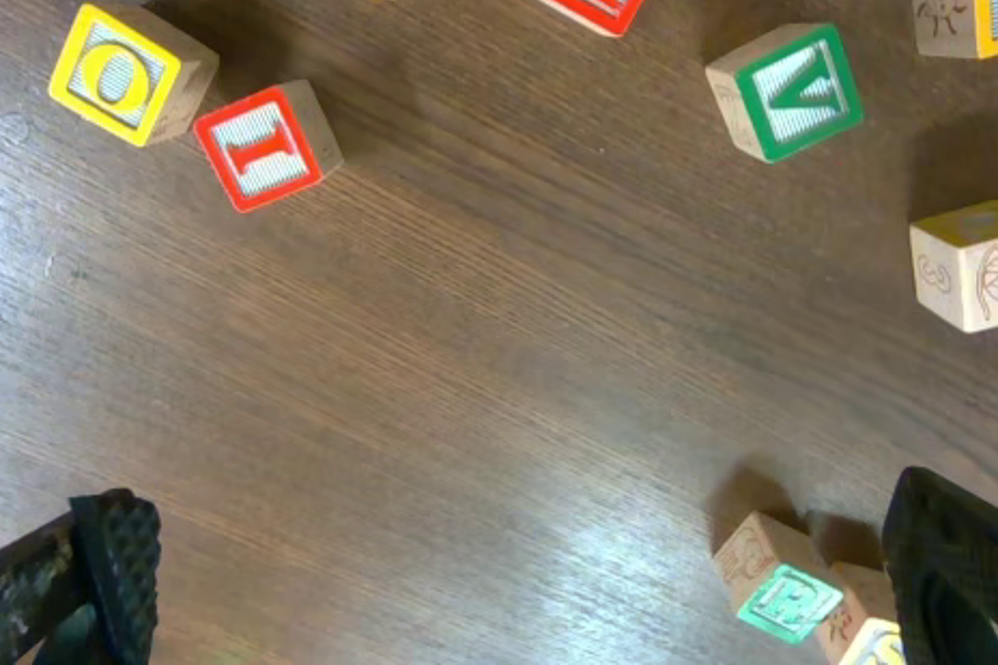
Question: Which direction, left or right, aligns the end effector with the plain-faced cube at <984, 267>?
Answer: right

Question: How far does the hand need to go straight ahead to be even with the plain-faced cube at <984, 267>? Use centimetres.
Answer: 12.4

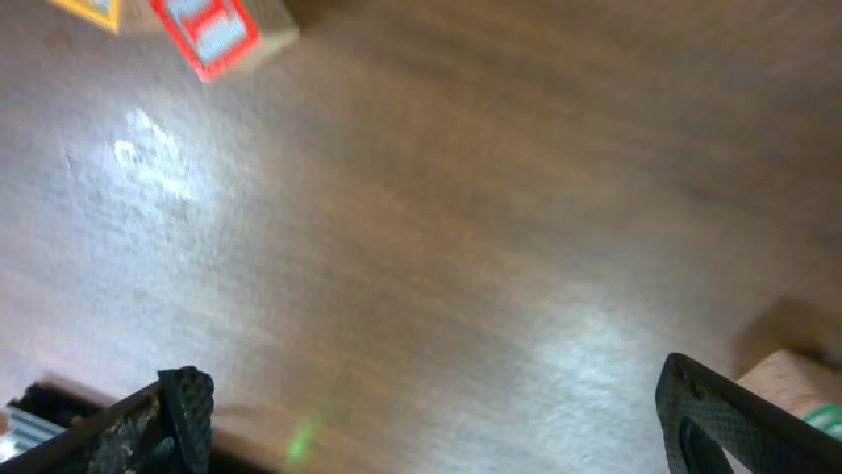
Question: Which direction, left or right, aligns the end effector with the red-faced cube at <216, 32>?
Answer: left

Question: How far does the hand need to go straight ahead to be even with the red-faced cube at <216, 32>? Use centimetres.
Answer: 8.4

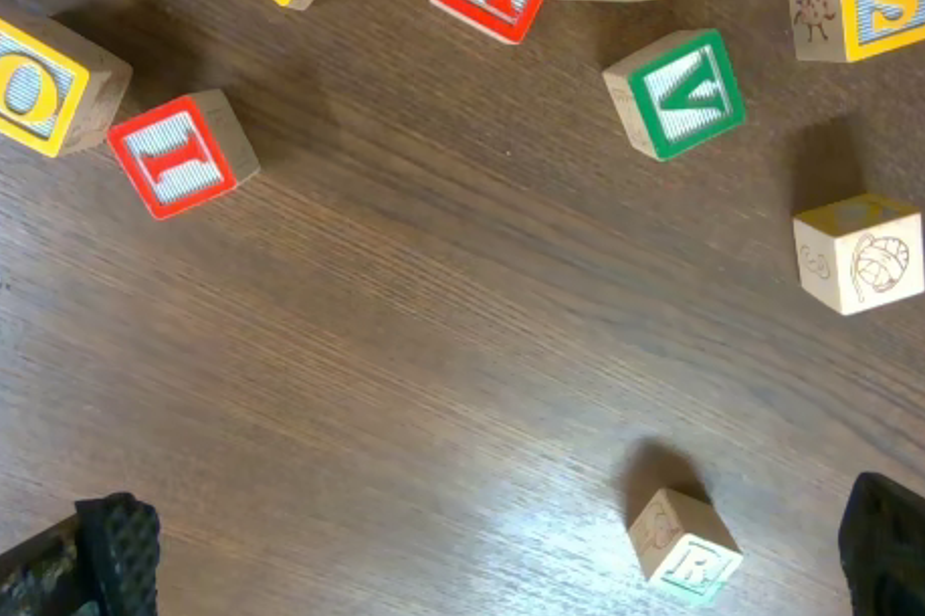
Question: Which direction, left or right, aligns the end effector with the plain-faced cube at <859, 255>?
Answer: right

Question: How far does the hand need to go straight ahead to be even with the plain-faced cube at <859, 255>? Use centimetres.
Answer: 13.5

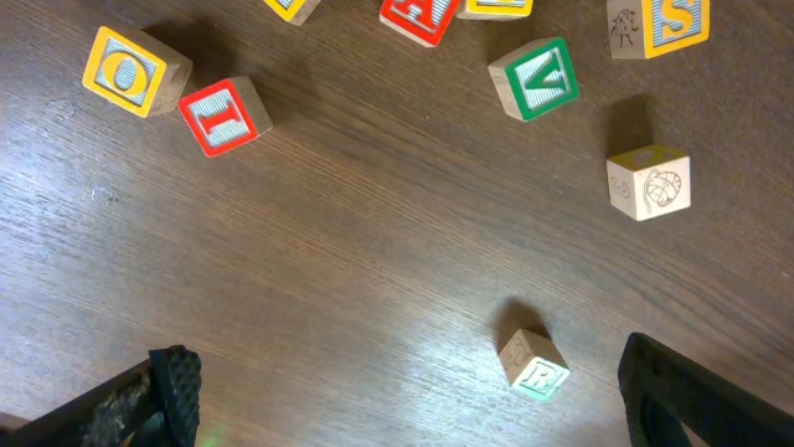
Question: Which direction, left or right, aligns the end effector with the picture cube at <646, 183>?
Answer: right

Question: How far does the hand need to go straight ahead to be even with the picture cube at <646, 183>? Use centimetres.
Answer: 13.3

